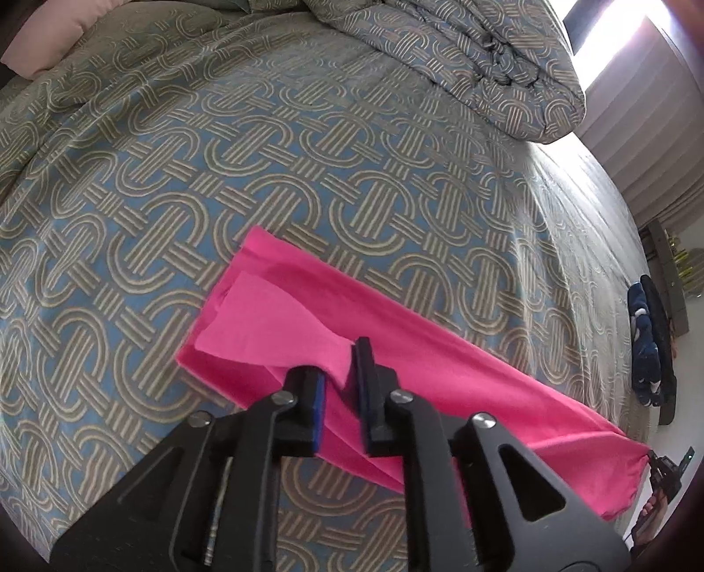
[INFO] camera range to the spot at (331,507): 13 centimetres
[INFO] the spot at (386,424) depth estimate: 7 centimetres
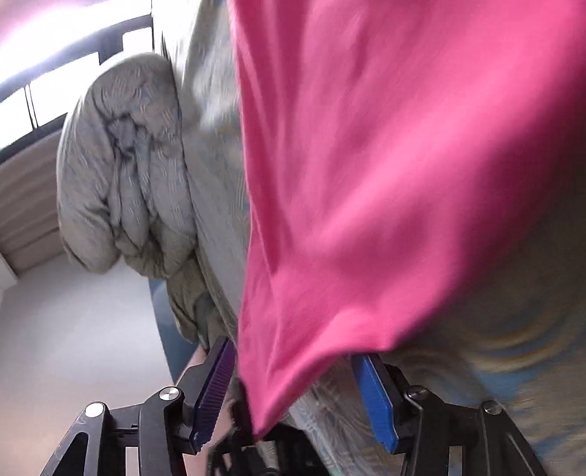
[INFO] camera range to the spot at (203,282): 80 centimetres
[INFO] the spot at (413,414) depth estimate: 6 centimetres
